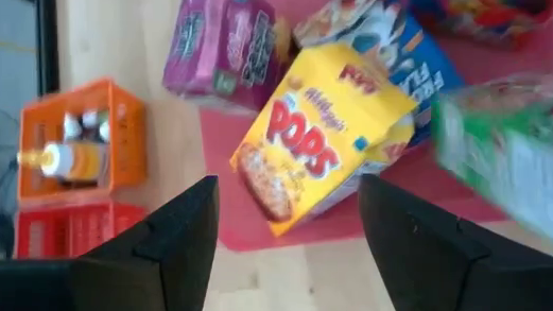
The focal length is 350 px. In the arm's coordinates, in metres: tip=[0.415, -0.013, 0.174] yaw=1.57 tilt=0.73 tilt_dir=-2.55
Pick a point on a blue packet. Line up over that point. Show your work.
Blue packet: pixel (364, 20)
Where the gripper would land: (372, 199)
Gap right in the image ~ 0.013 m, after correcting for the viewing angle (in raw pixels, the point is left of the landing spot)
Gap up in the image ~ 0.120 m
Image right, in the arm's axes = (cos(yaw), sin(yaw)) = (cos(1.57), sin(1.57)) = (0.001, 1.000)
Image up, in the arm's axes = (-sin(yaw), cos(yaw)) = (-1.000, 0.001)
Move = gap right * image right + gap up * image up = 0.013 * (0.001, 1.000) + 0.120 * (-1.000, 0.001) = (-0.120, 0.013) m
Target = tip + move = (0.415, -0.013) + (-0.120, 0.013) = (0.295, 0.000) m
Distance to move = sqrt((-0.120)**2 + 0.013**2) = 0.121 m
Lined up to begin with (within 0.02 m)? 0.121 >= 0.02, so no
